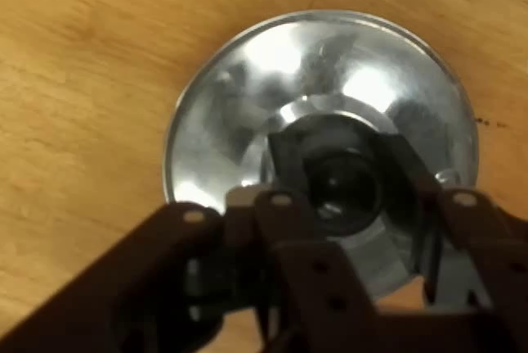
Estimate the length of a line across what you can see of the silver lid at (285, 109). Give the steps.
Actual size ≈ 8.4 cm
Endpoints: (170, 122), (464, 90)
Size in the image = √((464 − 170)² + (122 − 90)²) = 296 px
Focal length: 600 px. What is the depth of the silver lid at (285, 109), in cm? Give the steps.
Distance = focal length × actual size ÷ size in the image = 600 × 8.4 ÷ 296 = 17.0 cm
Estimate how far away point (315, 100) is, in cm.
16.3
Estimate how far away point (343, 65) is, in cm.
16.3
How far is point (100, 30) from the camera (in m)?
0.186
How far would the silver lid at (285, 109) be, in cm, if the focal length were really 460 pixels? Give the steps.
Distance = focal length × actual size ÷ size in the image = 460 × 8.4 ÷ 296 = 13.1 cm
